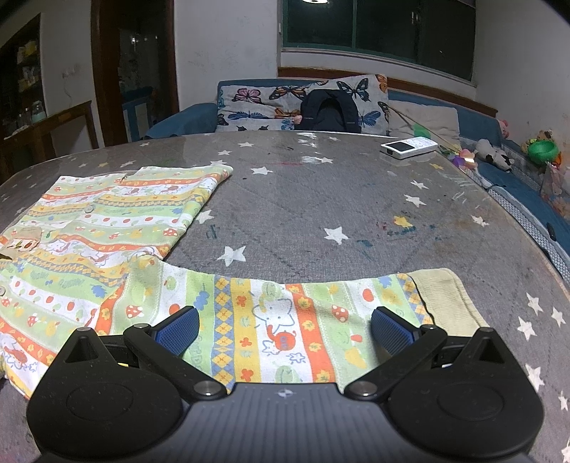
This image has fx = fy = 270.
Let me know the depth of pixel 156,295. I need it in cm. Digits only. 15.3
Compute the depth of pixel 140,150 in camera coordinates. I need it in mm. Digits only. 409
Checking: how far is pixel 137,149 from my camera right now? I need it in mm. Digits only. 418
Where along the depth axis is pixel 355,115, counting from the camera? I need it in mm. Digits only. 1276
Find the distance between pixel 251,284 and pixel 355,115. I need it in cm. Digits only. 139.1
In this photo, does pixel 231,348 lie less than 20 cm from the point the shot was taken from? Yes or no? yes
